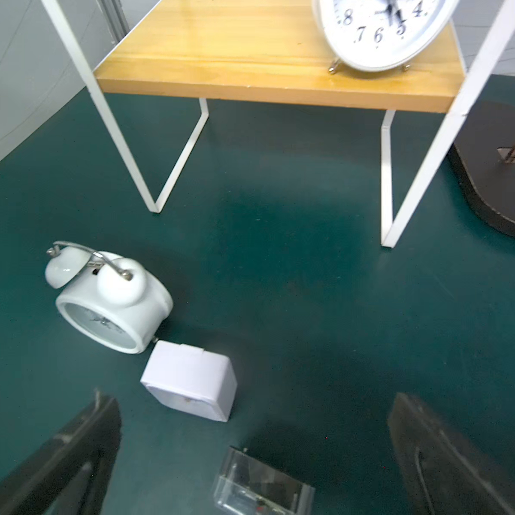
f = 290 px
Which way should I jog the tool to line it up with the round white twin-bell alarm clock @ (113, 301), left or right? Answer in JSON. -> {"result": "left"}
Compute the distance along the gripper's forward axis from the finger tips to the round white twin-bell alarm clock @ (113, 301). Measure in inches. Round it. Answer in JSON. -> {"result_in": 5}
